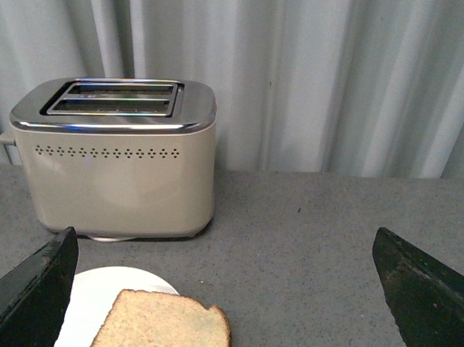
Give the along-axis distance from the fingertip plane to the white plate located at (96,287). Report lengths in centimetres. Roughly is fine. 21 cm
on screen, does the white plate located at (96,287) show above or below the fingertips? below
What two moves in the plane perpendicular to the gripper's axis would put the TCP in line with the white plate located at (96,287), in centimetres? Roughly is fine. 12 cm left / 28 cm down
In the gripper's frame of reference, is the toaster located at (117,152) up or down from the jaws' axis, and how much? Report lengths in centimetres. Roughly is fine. 13 cm down
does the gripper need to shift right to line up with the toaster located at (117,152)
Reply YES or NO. NO
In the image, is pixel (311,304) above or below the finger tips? below
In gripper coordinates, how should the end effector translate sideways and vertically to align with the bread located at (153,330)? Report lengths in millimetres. 44 mm left / 262 mm down
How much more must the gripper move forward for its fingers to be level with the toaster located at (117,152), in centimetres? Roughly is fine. 29 cm
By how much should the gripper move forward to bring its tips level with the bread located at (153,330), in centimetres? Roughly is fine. 15 cm
